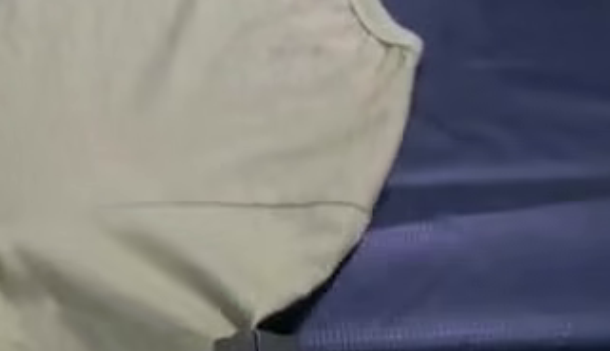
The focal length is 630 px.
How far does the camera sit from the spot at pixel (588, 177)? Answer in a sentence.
The depth is 32.7 cm.
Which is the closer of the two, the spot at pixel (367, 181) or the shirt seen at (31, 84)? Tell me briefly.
The spot at pixel (367, 181), I think.
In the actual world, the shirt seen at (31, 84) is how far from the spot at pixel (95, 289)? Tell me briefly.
approx 16.5 cm
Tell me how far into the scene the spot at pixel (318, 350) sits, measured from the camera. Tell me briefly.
26.2 cm or so.
